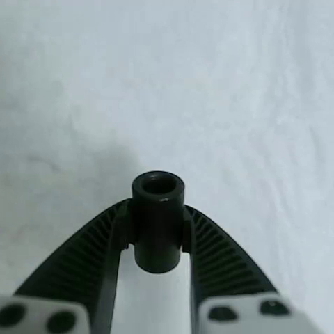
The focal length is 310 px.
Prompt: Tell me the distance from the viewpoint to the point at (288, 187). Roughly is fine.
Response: 15 cm.

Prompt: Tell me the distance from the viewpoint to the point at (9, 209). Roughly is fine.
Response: 15 cm.

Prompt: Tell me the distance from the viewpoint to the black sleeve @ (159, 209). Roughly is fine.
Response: 12 cm.

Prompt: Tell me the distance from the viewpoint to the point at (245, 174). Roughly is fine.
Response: 15 cm.

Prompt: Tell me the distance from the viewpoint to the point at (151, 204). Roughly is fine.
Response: 12 cm.

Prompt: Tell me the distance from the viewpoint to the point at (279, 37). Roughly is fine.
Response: 15 cm.

